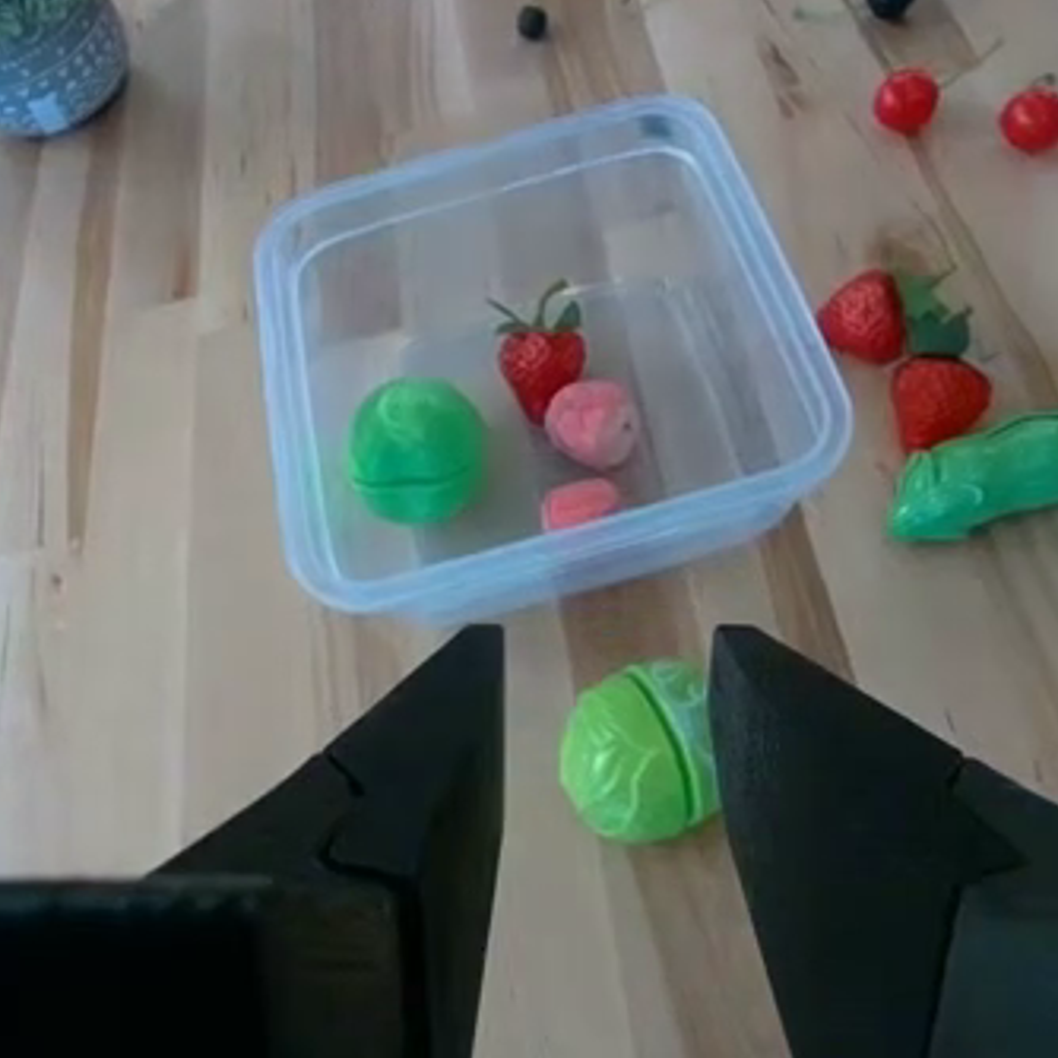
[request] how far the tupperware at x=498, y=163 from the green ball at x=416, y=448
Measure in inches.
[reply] About 4.5 inches.
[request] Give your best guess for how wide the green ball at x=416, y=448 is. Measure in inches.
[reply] Roughly 1.8 inches.
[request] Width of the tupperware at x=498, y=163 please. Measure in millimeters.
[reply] Best guess: 179 millimeters.
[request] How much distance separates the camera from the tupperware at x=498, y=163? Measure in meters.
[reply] Around 0.378 meters.
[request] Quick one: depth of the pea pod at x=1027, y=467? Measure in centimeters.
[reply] About 32.2 centimeters from the camera.
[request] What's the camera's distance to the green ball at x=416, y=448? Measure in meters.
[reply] 0.348 meters from the camera.
